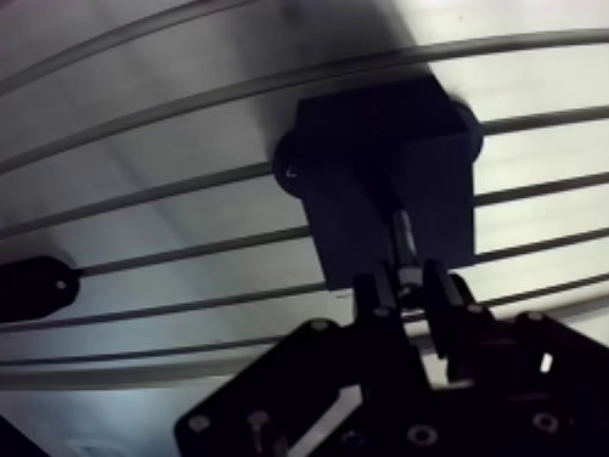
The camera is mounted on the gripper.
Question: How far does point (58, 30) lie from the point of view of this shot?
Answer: roughly 0.214m

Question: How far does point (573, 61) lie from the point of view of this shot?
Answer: roughly 0.218m

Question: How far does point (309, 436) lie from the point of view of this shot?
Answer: roughly 0.422m

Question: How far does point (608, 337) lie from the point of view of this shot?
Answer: roughly 0.349m

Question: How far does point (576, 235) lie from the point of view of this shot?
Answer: roughly 0.299m

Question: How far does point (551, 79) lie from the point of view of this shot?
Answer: roughly 0.226m

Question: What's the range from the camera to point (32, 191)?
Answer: roughly 0.279m

